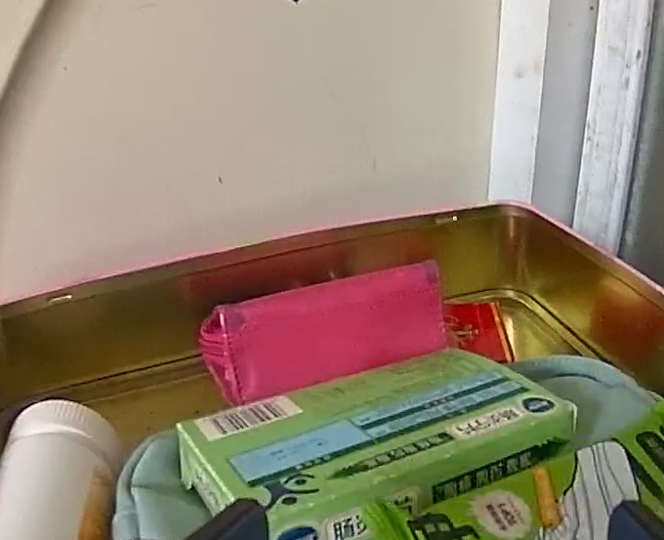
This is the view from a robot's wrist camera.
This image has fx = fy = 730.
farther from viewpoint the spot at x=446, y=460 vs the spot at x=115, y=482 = spot at x=115, y=482
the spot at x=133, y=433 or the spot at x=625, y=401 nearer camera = spot at x=625, y=401
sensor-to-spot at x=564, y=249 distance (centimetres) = 36
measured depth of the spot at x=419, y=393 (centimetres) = 26
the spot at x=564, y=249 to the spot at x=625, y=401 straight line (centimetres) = 11
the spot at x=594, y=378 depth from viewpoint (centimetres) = 30
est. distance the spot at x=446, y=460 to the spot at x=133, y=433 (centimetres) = 18
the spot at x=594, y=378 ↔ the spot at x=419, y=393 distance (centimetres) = 9
